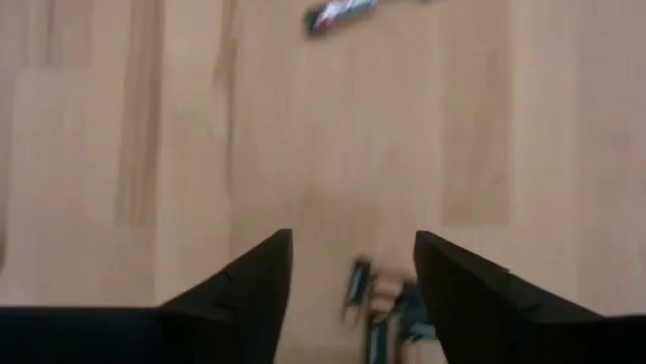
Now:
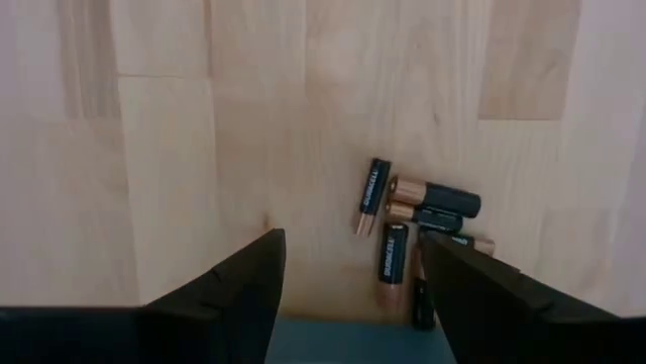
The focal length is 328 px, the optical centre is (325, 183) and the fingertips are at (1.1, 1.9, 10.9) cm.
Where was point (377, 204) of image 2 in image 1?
[361, 298]
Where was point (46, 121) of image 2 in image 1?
[99, 226]
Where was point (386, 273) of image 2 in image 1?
[371, 361]
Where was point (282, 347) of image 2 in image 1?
out of view
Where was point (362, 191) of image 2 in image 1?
[348, 285]
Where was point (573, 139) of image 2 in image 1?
[522, 239]
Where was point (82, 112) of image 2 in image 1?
[127, 221]
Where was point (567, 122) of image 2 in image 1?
[515, 226]
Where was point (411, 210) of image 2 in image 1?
[392, 301]
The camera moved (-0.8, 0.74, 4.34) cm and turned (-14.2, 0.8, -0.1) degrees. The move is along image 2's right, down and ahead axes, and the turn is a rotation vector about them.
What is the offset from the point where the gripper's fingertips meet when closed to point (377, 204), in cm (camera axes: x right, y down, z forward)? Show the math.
Match in image 1: (361, 298)
Lens distortion: small
Without the rotation = (361, 298) rotated by (14.2, -0.8, 0.1) degrees = (354, 212)
Disparity in x = 354 − 377 = -23 px
Pixels from centre = 354 − 325 = 29 px
Depth = (focal length × move right − pixels from centre × move ahead) / disparity = (328 × (-0.8) − 29 × 4.34) / (-23) = (-262.4 − 125.86) / (-23) = -388.26 / (-23) = 16.9 cm
Right of the camera = (x − centre x) × depth / focal length = (377 − 325) × 16.9 / 328 = 2.7 cm
Down from the camera = (y − centre y) × depth / focal length = (204 − 183) × 16.9 / 328 = 1.1 cm
From the fingertips = (right, down, depth) − fingertips = (2.7, 1.1, 16.9) − (1.1, 1.9, 10.9) = (1.6, -0.8, 6.0) cm
Is that point where the fingertips would close? no
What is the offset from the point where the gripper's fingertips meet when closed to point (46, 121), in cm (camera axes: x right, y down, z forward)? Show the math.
Match in image 1: (99, 226)
Lens distortion: small
Without the rotation = (99, 226) rotated by (14.2, -0.8, 0.1) degrees = (93, 144)
Disparity in x = 93 − 46 = 47 px
Pixels from centre = 93 − 325 = -232 px
Depth = (focal length × move right − pixels from centre × move ahead) / disparity = (328 × (-0.8) − (-232) × 4.34) / 47 = (-262.4 − (-1006.88)) / 47 = 744.48 / 47 = 15.8 cm
Right of the camera ≈ -13.6 cm
Down from the camera ≈ -3.0 cm
From the fingertips = (right, down, depth) − fingertips = (-13.6, -3.0, 15.8) − (1.1, 1.9, 10.9) = (-14.7, -4.9, 4.9) cm
Is that point where the fingertips would close? no
